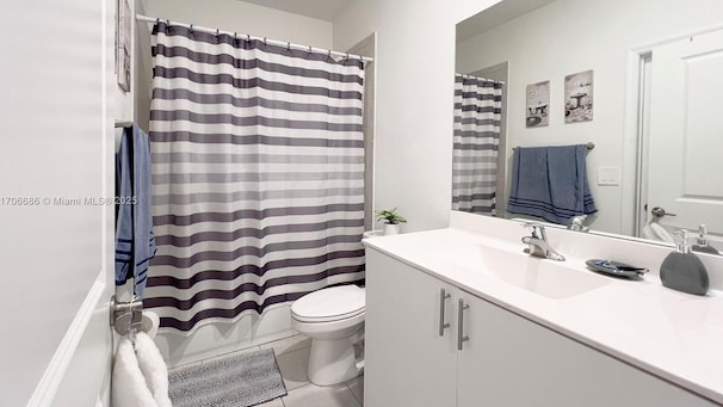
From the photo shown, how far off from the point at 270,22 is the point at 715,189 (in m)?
2.81

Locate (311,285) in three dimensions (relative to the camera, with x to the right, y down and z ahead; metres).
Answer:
(-0.34, 0.57, 2.27)

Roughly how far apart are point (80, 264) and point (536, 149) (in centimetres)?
147

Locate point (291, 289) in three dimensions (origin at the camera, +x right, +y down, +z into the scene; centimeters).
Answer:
(-47, 58, 222)

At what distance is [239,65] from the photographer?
1979 mm

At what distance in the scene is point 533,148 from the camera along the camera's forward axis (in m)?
1.36

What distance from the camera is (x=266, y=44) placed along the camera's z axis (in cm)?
202

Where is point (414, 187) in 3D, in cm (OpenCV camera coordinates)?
(32, -9, 196)

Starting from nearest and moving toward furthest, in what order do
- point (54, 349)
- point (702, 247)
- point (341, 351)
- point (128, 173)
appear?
point (54, 349) → point (702, 247) → point (128, 173) → point (341, 351)

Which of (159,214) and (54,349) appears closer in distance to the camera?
(54,349)

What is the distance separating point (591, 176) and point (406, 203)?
1.04 m

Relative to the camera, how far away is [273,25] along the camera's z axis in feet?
8.67

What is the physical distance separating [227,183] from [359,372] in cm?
134

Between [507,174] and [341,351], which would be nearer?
[507,174]

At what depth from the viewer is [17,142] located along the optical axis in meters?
0.30

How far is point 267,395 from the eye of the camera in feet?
5.58

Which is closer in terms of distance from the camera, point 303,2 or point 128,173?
point 128,173

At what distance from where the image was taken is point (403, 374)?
116cm

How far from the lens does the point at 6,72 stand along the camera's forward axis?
28 cm

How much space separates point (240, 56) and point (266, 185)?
0.78 metres

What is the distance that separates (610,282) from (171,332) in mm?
2144

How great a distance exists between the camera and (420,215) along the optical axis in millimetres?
1917

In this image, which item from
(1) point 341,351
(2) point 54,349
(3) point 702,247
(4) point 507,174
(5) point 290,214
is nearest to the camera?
(2) point 54,349
